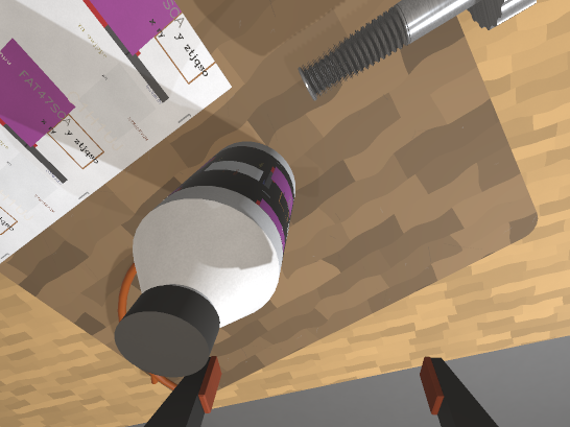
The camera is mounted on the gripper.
Query: How far to go forward till I'm level with the bolt at pixel x=404, y=30 in centimeters?
Result: 11.2 centimeters
Query: What is the Euclidean distance from the gripper fingertips to the bottle at pixel x=207, y=258 in centimeters?
Result: 6.1 centimeters
Query: left or right for the bolt at pixel x=404, y=30
Result: right
Query: How far forward is the spot at x=239, y=8, measured from the fingertips along where the gripper points in centimeters?
Result: 14.5 centimeters
Query: Measure the sideways offset of the spot at x=231, y=88 from the jaws. (Unit: centimeters)
Result: left: 5.7 centimeters
Query: Is the tool tip left of the spot at x=351, y=5? Return a boolean.
Result: true
Query: Compute the distance along the gripper's forward axis from the finger tips to the spot at x=351, y=5. (Unit: centimeters)
Result: 14.5 centimeters
Query: Looking at this frame, should the TCP go left to align with the spot at x=239, y=8? Return a boolean.
Result: true
